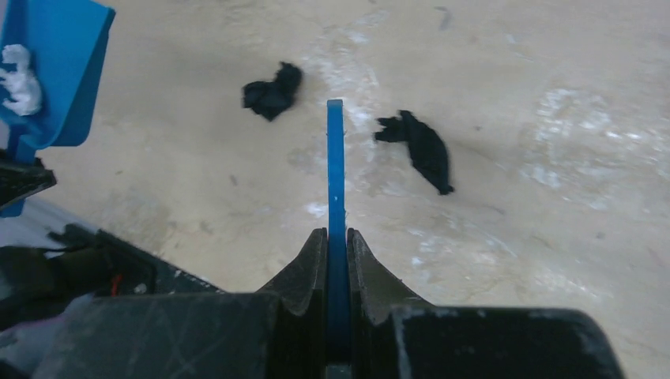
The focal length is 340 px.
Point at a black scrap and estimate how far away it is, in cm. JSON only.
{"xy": [269, 95], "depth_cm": 34.0}
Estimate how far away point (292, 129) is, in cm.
35.4
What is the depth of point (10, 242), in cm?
62.1
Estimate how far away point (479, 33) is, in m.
0.273
